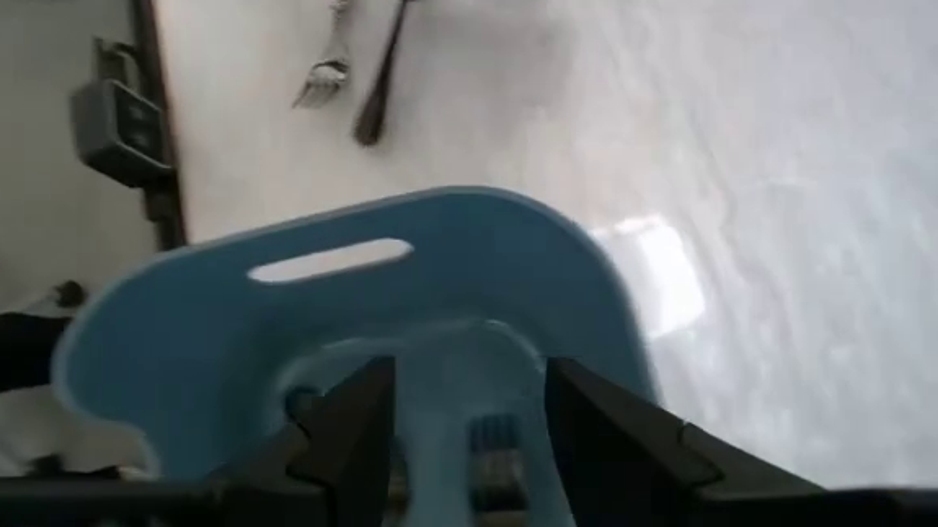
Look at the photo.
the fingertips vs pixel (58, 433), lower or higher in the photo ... higher
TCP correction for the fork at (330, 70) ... 3 inches to the left / 3 inches up
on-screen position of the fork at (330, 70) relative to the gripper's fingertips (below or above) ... above
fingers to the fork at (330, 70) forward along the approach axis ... 10 inches
